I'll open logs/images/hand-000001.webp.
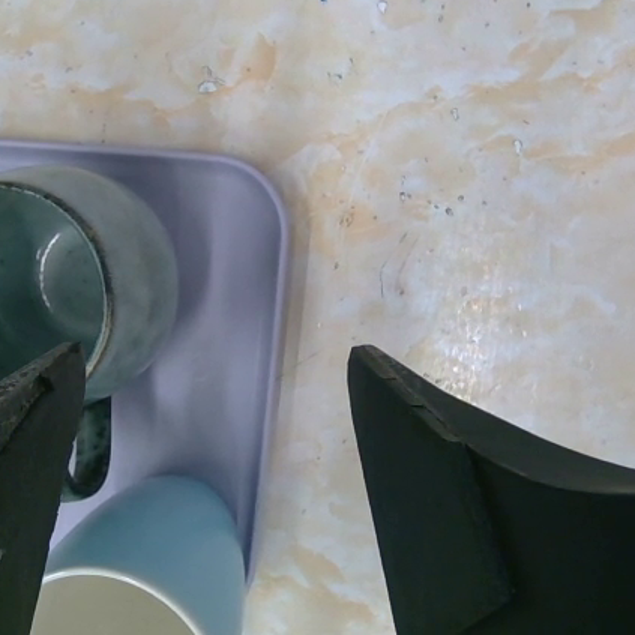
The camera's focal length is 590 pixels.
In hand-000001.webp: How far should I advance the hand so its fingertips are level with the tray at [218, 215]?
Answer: 116 mm
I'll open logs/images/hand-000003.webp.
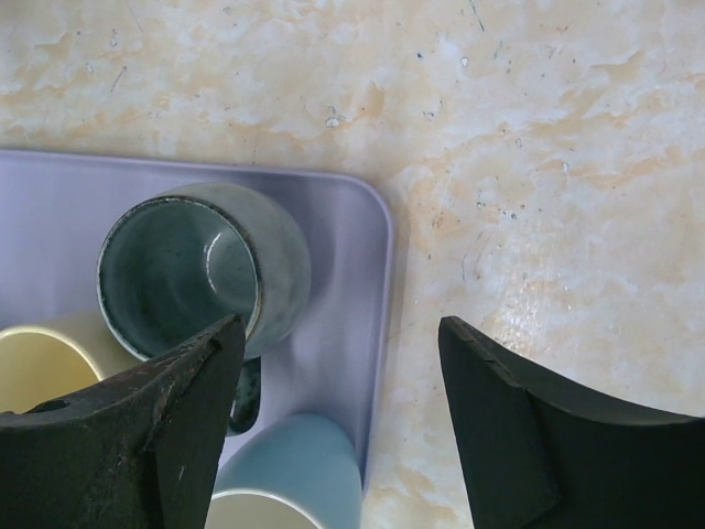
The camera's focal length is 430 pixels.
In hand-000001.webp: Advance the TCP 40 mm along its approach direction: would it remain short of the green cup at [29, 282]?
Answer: Yep
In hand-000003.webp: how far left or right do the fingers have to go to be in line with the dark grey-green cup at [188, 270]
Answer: Left by 95 mm
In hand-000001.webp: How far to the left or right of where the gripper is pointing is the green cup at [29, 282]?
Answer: Left by 90 mm
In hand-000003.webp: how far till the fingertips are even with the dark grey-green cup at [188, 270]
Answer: 86 mm
